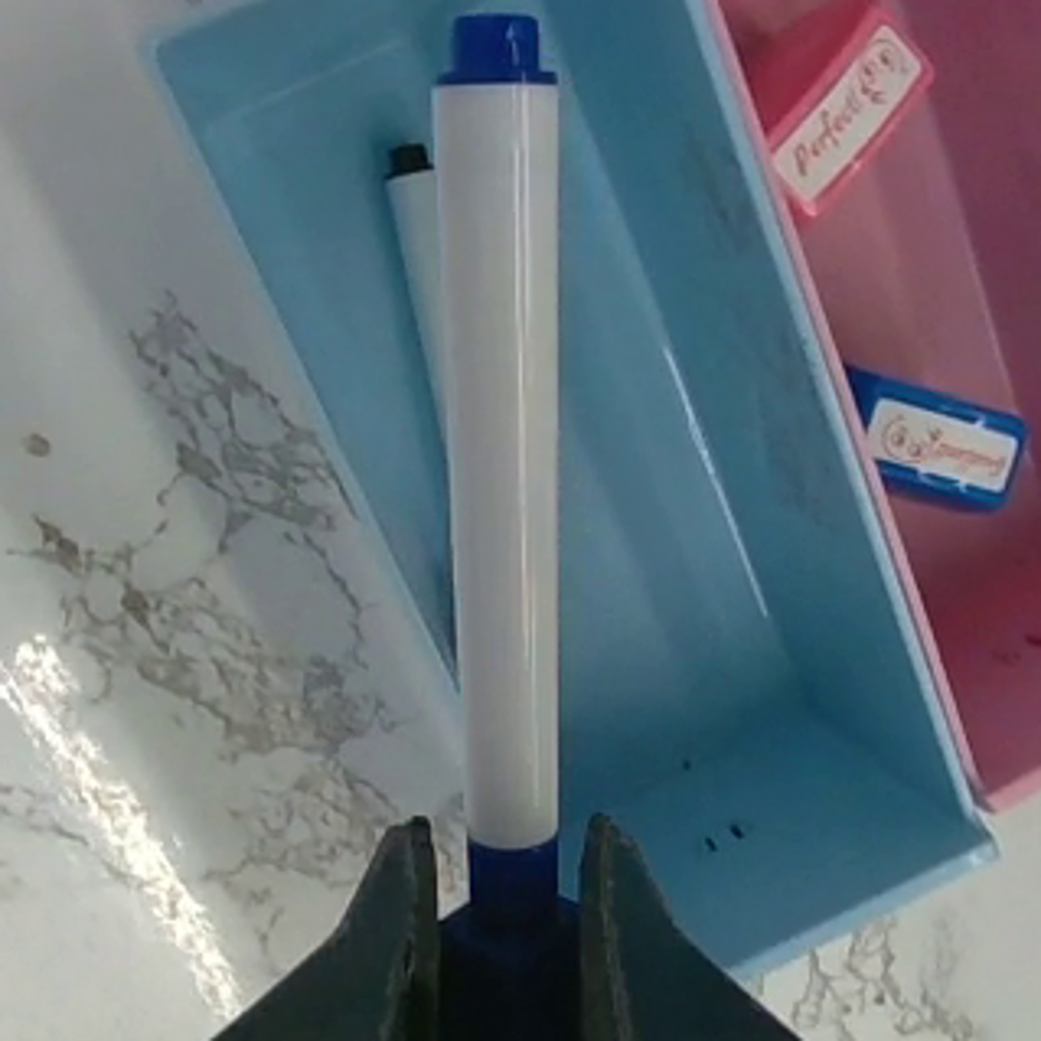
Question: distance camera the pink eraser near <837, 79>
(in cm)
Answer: 20.5 cm, roughly.

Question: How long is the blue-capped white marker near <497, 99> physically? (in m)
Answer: Best guess, 0.079 m.

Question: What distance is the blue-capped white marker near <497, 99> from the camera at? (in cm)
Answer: Close to 9.5 cm.

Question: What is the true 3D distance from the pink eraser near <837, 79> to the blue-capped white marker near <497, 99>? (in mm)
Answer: About 132 mm apart.

